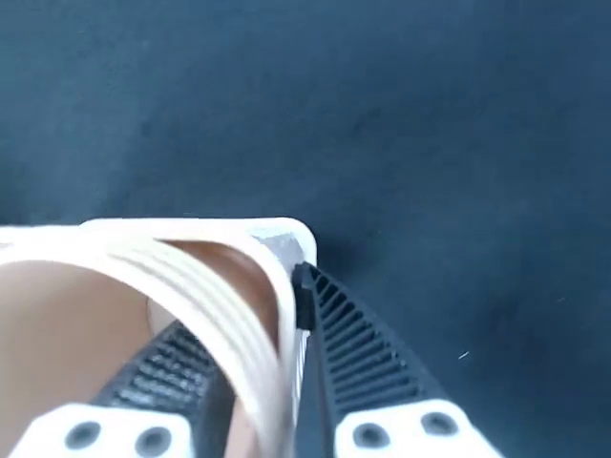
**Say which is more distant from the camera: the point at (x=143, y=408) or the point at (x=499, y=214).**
point at (x=499, y=214)

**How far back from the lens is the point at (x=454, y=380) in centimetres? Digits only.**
23.7

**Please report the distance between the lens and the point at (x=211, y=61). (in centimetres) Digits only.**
25.0

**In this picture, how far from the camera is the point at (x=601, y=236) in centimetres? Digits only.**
22.7

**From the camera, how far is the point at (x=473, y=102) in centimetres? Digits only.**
23.4

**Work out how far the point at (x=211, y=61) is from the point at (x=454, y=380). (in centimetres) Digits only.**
22.4

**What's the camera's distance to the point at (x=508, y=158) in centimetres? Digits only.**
23.2

